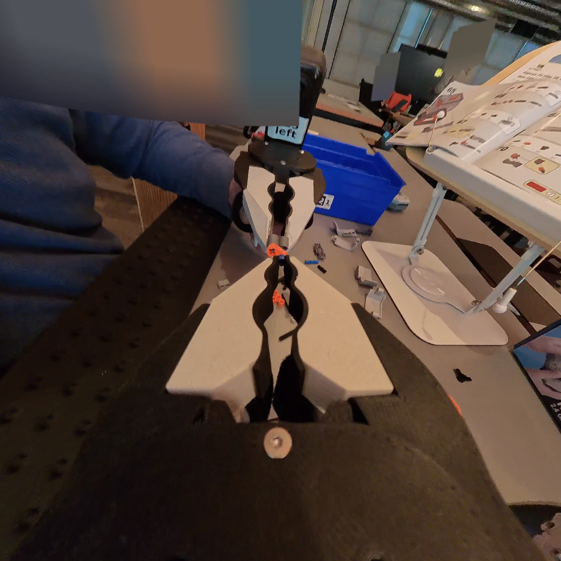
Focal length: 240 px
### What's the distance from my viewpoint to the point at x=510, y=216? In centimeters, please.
About 25 cm

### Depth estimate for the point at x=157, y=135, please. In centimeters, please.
About 34 cm

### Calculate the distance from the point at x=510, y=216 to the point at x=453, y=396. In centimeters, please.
About 21 cm

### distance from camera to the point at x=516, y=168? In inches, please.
About 10 in

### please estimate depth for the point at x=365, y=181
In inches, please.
About 17 in

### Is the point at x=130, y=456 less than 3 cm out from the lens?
Nope

